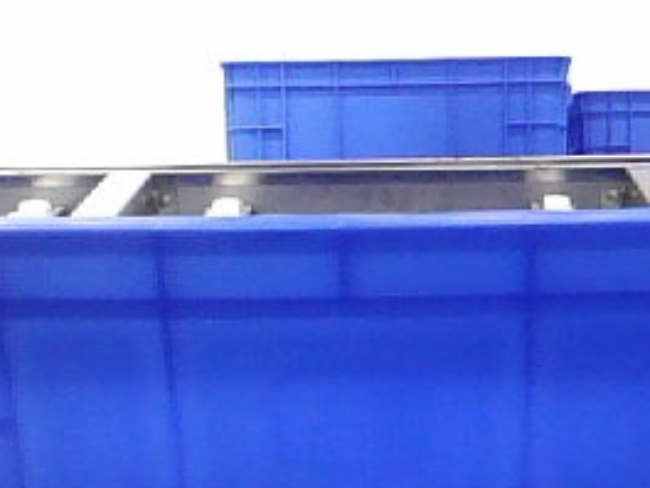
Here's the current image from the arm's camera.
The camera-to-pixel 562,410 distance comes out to 0.468 m.
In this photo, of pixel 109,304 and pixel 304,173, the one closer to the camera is pixel 109,304.
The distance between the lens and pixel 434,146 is 1.532 m.
